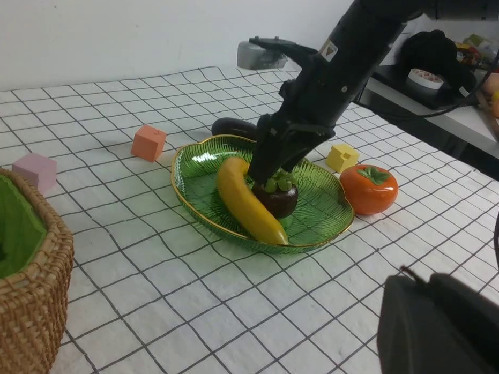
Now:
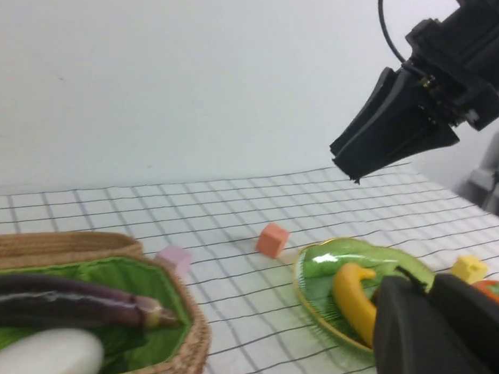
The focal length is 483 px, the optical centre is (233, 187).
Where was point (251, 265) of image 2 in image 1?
[127, 170]
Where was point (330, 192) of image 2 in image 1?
[210, 91]
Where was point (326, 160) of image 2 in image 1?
[202, 60]
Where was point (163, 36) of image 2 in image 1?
out of view
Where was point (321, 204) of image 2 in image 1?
[201, 104]
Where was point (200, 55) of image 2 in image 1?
out of view
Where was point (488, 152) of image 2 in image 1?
hidden
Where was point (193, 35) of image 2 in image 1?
out of view
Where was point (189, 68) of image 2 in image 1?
out of view
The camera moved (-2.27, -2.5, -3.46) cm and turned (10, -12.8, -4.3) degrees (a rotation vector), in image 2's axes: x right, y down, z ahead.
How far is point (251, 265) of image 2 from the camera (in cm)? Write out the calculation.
Same point in image 1: (127, 170)
Lens distortion: small
Without the rotation = (127, 170) rotated by (-10, 12.8, 4.3) degrees = (235, 251)
Parallax in x = 235 - 251 = -16 px
Pixels from centre = 235 - 233 = 2 px
Depth = (focal length * move right - pixels from centre * move ahead) / parallax = (483 * (-2.27) - 2 * (-3.46)) / (-16) = (-1096.41 - (-6.92)) / (-16) = -1089.49 / (-16) = 68.1 cm
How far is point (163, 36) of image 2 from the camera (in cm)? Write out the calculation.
Same point in image 1: out of view, so can't triangulate
Depth: about 72.3 cm
